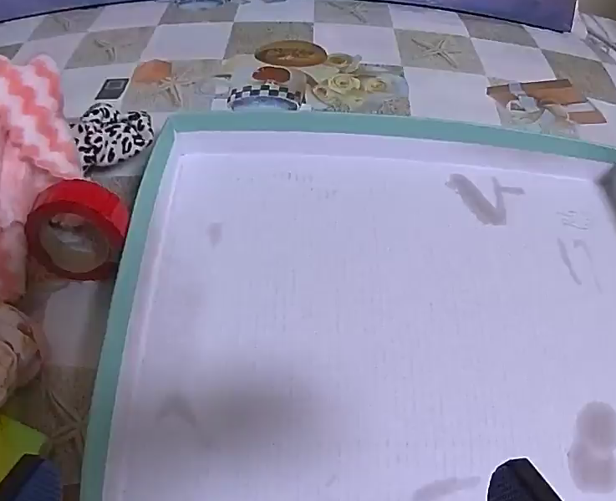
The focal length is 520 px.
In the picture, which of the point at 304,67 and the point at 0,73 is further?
the point at 304,67

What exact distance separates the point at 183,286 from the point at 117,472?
9.6 cm

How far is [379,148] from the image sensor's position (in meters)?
0.300

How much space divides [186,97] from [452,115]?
0.182 metres

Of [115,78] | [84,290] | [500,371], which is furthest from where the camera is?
[115,78]

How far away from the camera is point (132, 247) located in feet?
0.745

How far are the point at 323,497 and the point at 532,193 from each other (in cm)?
21.6

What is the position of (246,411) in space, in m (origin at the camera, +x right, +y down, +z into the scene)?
(-0.026, 0.069, 0.211)

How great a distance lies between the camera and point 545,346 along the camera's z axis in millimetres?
234

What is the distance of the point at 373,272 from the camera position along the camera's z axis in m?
0.256

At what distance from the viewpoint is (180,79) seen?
35.2 cm

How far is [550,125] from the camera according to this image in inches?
13.42

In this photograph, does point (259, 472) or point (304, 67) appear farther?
point (304, 67)

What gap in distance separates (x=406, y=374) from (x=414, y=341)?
0.017 meters

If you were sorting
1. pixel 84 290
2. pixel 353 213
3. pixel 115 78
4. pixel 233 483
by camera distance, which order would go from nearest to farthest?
pixel 233 483, pixel 84 290, pixel 353 213, pixel 115 78

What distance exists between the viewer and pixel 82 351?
227 millimetres

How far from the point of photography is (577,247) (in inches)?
10.75

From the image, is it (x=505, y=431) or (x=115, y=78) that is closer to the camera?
(x=505, y=431)

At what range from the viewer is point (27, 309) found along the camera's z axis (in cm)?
23.9

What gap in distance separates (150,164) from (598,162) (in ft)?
0.908

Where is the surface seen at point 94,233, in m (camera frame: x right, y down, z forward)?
(-0.099, -0.009, 0.226)

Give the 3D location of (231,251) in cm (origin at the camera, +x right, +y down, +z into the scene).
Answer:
(-3.9, 0.0, 26.0)

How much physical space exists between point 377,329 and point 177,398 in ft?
0.317
